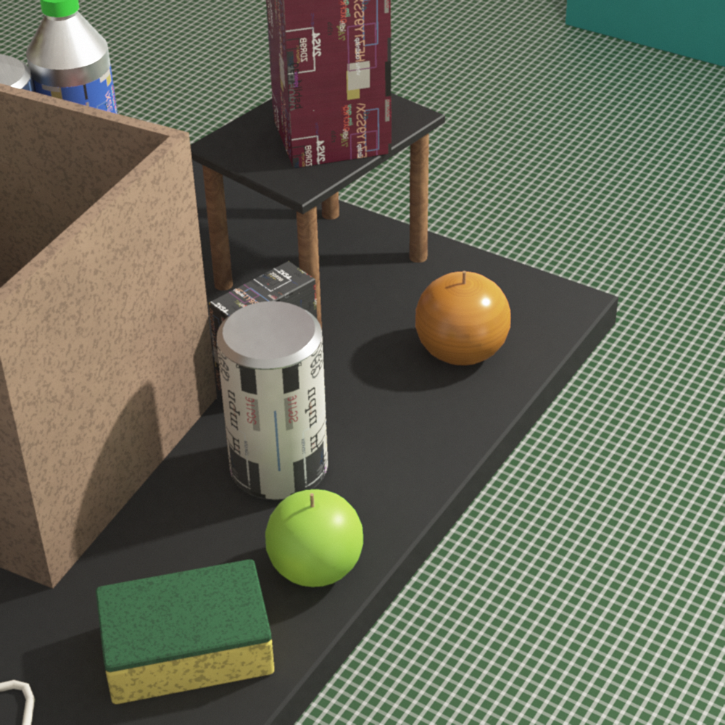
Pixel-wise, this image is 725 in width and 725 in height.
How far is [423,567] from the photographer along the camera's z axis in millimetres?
2064

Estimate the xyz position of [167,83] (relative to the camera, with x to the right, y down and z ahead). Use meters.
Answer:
(-0.407, -0.585, 3.106)

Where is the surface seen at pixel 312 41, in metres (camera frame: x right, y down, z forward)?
(-0.033, -0.216, 0.997)

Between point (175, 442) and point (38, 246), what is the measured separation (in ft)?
0.556

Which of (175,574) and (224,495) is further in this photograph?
(224,495)

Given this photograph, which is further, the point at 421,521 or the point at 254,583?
the point at 421,521

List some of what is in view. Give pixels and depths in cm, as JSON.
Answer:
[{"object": "can", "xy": [273, 399], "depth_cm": 92.2}]

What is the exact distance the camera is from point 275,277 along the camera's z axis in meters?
1.041

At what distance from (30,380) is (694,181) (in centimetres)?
214.0

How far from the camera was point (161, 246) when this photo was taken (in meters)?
0.932

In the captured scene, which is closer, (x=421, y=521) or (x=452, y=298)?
(x=421, y=521)

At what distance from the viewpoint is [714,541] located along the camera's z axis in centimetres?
209.2

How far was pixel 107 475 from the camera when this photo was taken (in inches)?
37.49

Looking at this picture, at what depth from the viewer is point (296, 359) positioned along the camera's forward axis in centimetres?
91.1

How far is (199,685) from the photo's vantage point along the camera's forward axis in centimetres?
86.5

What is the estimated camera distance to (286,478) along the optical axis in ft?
3.176

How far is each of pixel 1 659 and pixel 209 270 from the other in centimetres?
39.9

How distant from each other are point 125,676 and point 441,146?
2.157 meters
